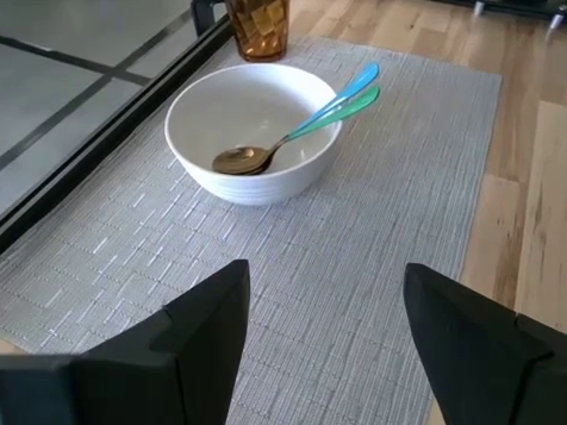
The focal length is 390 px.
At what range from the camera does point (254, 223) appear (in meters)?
0.374

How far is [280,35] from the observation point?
21.26 inches

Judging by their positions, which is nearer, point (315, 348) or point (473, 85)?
point (315, 348)

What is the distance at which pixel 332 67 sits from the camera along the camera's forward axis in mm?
540

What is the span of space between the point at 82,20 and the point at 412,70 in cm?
325.7

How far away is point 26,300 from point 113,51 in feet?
9.143

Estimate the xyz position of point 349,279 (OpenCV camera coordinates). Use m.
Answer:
(0.057, 0.057, 0.329)

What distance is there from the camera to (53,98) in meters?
2.363

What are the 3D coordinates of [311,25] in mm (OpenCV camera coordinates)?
(46, -300, 619)

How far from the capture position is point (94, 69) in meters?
2.545

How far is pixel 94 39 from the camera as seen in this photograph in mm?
2801

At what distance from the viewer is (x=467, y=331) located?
2.85 inches

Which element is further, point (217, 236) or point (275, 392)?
point (217, 236)

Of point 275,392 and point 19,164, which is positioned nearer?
point 275,392

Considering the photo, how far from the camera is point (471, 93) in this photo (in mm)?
486

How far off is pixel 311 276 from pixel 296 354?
6.8 cm

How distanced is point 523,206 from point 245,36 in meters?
0.405
